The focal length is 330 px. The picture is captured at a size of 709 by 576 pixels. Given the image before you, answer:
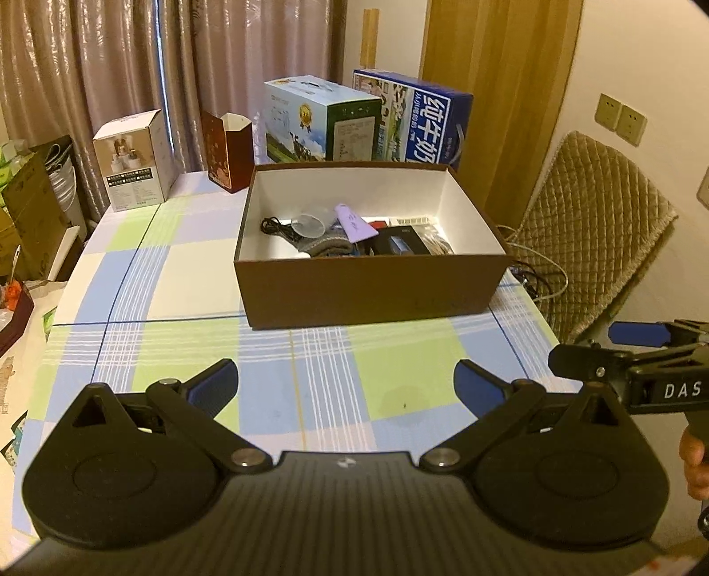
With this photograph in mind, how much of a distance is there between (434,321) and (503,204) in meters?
0.753

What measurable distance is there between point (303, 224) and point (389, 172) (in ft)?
0.573

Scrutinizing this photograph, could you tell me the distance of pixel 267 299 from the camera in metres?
0.386

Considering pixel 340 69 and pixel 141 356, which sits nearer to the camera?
pixel 141 356

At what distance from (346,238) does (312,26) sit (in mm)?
1250

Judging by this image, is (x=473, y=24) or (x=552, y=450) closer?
(x=552, y=450)

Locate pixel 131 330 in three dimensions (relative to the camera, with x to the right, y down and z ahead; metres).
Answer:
(-0.321, 0.064, 0.397)

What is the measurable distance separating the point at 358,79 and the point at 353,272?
561 mm

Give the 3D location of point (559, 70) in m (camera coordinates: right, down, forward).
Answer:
(0.616, -0.637, 0.679)

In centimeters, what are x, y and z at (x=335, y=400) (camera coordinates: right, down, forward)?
(-2.2, 13.0, 36.5)

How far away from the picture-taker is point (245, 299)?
38.1 cm

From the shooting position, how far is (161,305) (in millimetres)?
435

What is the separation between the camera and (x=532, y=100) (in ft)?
2.445

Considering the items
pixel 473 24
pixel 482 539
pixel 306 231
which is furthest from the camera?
pixel 473 24

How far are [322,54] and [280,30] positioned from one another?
0.228m

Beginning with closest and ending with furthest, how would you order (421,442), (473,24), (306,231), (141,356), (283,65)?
(421,442) < (141,356) < (306,231) < (473,24) < (283,65)

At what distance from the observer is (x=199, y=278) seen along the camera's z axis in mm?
480

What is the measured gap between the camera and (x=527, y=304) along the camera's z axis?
0.493m

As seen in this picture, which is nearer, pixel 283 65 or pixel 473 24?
pixel 473 24

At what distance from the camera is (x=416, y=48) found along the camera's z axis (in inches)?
24.88

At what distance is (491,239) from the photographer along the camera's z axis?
43.9 cm

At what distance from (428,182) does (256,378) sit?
17.22 inches

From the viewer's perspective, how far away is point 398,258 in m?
0.364
